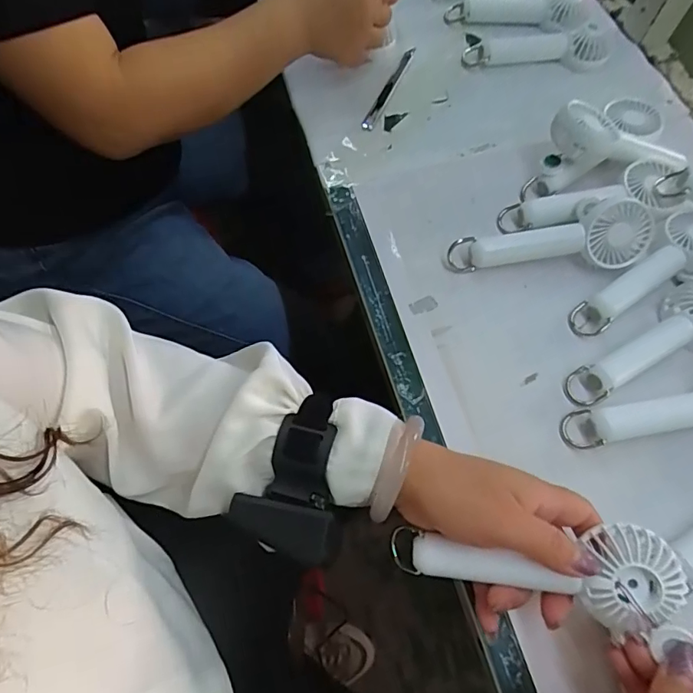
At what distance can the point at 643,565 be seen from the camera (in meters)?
0.270

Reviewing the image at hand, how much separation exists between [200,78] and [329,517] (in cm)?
35.7

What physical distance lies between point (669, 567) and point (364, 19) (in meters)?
0.514

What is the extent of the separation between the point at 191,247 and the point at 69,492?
1.657 feet

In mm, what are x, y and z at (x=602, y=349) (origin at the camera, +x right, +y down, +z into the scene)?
(208, 2, 402)

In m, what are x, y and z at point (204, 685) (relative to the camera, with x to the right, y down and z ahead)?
(-0.078, 0.186, 0.272)

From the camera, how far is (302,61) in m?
0.488

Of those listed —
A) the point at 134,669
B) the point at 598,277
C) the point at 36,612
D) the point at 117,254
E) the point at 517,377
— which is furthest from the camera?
the point at 117,254

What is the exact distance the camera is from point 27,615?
18.4 centimetres

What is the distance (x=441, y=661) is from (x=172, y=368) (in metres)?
0.898

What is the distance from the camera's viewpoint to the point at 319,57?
19.48 inches

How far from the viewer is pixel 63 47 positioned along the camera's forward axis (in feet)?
1.187

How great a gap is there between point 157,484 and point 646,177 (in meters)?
0.488

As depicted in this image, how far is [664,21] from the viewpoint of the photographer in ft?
1.804

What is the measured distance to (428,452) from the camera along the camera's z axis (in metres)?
0.299

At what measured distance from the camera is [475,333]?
40.8 cm

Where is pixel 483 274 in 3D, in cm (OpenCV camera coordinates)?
(11.9, -6.3, 43.1)

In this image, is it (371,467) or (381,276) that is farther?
(381,276)

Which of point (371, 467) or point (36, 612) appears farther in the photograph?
point (371, 467)

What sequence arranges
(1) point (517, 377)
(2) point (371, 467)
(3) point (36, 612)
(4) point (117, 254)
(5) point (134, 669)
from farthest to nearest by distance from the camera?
1. (4) point (117, 254)
2. (1) point (517, 377)
3. (2) point (371, 467)
4. (5) point (134, 669)
5. (3) point (36, 612)

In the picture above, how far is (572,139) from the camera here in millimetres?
427

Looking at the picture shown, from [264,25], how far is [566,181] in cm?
30.6

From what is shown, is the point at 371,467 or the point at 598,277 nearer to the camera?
the point at 371,467
